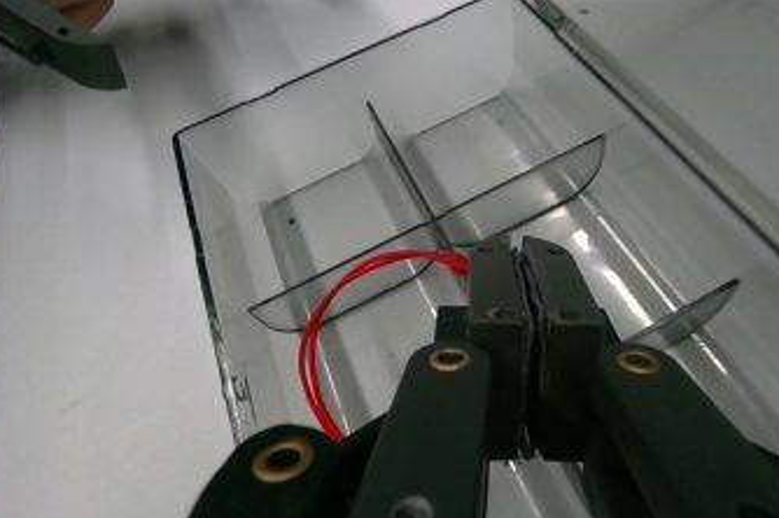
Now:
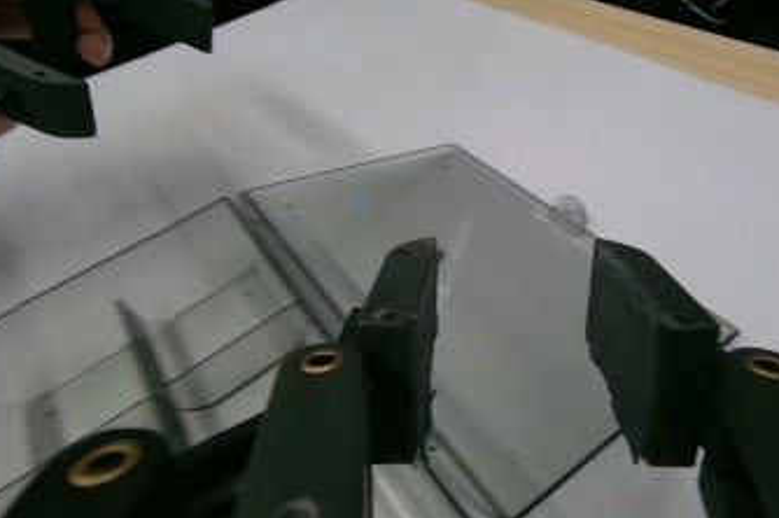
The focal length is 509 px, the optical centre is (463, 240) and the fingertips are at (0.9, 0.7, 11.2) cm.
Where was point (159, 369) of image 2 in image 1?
[421, 193]
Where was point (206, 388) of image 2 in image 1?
[472, 226]
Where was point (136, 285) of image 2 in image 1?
[380, 91]
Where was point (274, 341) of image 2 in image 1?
[549, 188]
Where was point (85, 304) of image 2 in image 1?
[321, 105]
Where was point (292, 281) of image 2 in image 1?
[623, 94]
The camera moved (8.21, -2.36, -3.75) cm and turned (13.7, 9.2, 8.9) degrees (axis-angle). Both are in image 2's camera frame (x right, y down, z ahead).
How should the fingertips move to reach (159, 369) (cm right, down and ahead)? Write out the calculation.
Same point in image 1: (421, 193)
Lens distortion: small
Corrected for the turn = (421, 193) rotated by (-13.7, -9.2, -8.9) degrees = (339, 329)
Shift in x = 339 − 159 = 180 px
Pixels from centre = 339 − 463 = -124 px
Depth = (focal length × move right − pixels from centre × move ahead) / shift = (509 × 8.21 − (-124) × (-3.75)) / 180 = (4178.89 − 465) / 180 = 3713.89 / 180 = 20.6 cm
Right of the camera = (x − centre x) × depth / focal length = (159 − 463) × 20.6 / 509 = -12.3 cm
Down from the camera = (y − centre y) × depth / focal length = (369 − 240) × 20.6 / 509 = 5.2 cm
From the fingertips = (right, down, depth) − fingertips = (-12.3, 5.2, 20.6) − (0.9, 0.7, 11.2) = (-13.2, 4.5, 9.4) cm
Would closing now pinch that exact spot? no
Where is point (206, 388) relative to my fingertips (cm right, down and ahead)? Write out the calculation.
Same point in image 1: (472, 226)
Lens distortion: small
Corrected for the turn = (472, 226) rotated by (-13.7, -9.2, -8.9) degrees = (396, 355)
Shift in x = 396 − 206 = 190 px
Pixels from centre = 396 − 463 = -67 px
Depth = (focal length × move right − pixels from centre × move ahead) / shift = (509 × 8.21 − (-67) × (-3.75)) / 190 = (4178.89 − 251.25) / 190 = 3927.64 / 190 = 20.7 cm
Right of the camera = (x − centre x) × depth / focal length = (206 − 463) × 20.7 / 509 = -10.5 cm
Down from the camera = (y − centre y) × depth / focal length = (388 − 240) × 20.7 / 509 = 6.0 cm
From the fingertips = (right, down, depth) − fingertips = (-10.5, 6.0, 20.7) − (0.9, 0.7, 11.2) = (-11.4, 5.3, 9.5) cm
Would closing now pinch that exact spot? no
